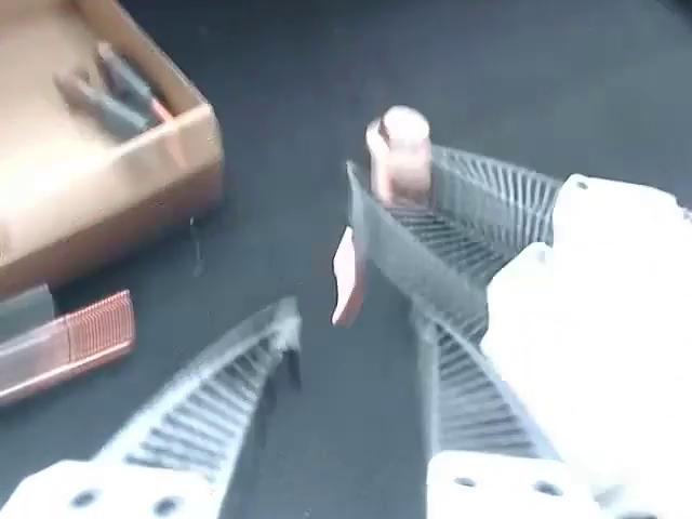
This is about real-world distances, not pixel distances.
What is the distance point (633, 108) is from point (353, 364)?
36.3 centimetres

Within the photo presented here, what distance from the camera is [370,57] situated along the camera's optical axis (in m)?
0.365

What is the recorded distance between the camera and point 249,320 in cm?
25.0

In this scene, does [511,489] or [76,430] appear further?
[76,430]

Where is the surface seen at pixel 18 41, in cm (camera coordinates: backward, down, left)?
(-27.5, -11.8, 17.8)

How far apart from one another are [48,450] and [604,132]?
440mm

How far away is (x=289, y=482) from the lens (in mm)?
223

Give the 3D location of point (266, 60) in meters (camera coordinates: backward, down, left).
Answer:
(-0.333, -0.129, 0.047)

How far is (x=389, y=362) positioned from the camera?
0.262 meters

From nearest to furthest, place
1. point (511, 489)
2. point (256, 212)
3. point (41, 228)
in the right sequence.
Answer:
point (511, 489) < point (41, 228) < point (256, 212)

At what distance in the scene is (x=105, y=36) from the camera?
0.278m

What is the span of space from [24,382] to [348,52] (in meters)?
0.289

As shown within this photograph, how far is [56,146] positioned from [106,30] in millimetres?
72

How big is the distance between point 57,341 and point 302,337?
0.111 m

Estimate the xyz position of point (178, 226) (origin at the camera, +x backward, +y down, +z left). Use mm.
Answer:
(-262, -13, 83)

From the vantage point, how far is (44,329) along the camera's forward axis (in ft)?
0.703

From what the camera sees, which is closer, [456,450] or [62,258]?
[456,450]

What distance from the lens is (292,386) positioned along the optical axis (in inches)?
9.56

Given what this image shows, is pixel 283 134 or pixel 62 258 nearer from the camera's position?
pixel 62 258

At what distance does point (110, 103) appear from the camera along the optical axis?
0.819 ft

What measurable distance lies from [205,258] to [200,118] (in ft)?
0.237

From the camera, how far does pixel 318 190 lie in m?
0.298

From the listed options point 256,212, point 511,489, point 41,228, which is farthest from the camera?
point 256,212
